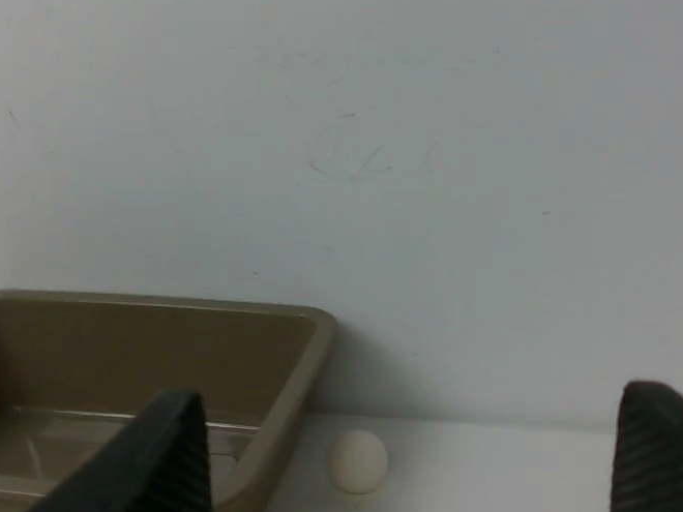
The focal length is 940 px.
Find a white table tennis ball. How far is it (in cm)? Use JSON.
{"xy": [357, 454], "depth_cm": 61.7}
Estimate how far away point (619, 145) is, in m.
0.605
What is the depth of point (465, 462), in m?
0.654
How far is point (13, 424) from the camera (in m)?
0.726
